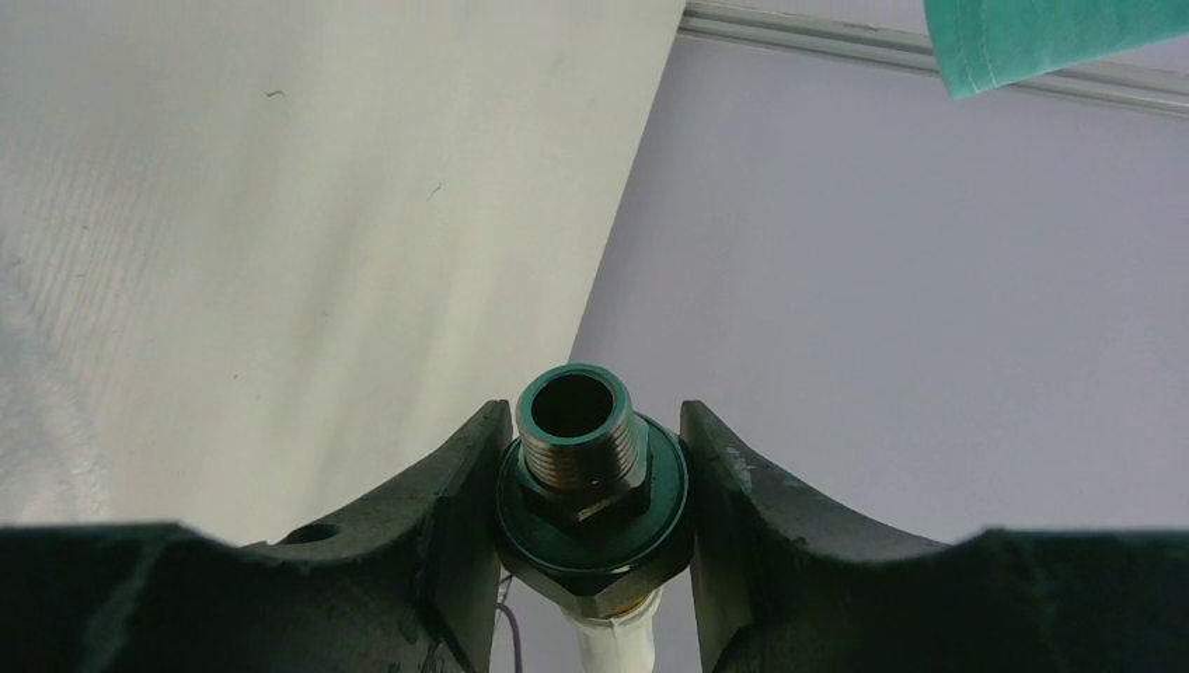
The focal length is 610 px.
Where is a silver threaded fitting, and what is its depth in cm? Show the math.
Pixel: (555, 407)
Endpoints: (579, 364), (583, 489)
Size in pixels = √((583 − 579)² + (489 − 364)²) = 125 px
Real size ≈ 2.3 cm
Distance = focal length × real size ÷ size in pixels = 610 × 2.3 ÷ 125 = 11.2 cm
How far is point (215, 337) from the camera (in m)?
0.281
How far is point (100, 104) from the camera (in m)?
0.210
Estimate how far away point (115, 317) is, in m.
0.236
